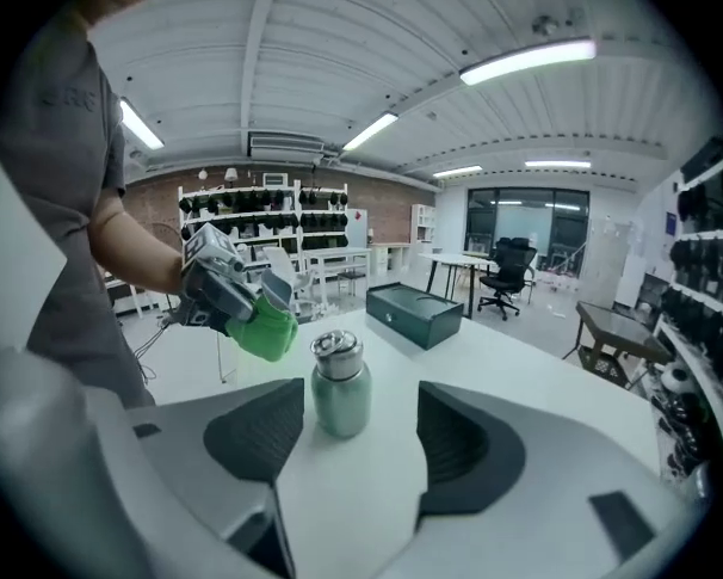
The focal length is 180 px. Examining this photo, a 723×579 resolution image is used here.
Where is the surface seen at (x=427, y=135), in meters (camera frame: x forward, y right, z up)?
(2.706, 1.257, 2.933)

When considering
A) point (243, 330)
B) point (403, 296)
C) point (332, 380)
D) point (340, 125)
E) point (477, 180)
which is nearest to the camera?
point (332, 380)

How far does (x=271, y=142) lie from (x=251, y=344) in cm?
371.0

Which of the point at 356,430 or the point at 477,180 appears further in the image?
the point at 477,180

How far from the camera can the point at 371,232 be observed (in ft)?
15.31

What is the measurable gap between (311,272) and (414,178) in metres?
4.58

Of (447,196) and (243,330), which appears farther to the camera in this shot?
(447,196)

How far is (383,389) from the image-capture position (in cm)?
28.1

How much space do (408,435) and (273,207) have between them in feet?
11.75

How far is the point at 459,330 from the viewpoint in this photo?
45.1cm

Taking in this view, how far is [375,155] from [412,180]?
1.37 meters

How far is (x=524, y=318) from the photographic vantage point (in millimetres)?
2034

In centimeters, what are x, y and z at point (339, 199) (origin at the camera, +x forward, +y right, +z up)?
(349.7, -45.5, 185.8)

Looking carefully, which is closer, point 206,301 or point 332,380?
point 332,380

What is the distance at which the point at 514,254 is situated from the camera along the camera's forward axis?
2.15 meters

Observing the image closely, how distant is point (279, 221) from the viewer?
298.9 centimetres

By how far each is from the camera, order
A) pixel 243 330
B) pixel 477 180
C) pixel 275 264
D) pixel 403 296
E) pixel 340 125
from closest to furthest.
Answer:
pixel 243 330, pixel 403 296, pixel 275 264, pixel 340 125, pixel 477 180

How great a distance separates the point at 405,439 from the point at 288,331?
0.717 feet

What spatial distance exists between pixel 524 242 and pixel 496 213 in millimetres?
3242

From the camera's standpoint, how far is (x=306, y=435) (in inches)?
7.88

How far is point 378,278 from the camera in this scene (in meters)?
4.07

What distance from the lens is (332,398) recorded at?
17.6cm

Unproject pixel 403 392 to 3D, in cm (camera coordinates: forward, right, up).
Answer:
(27.4, 7.2, -17.3)
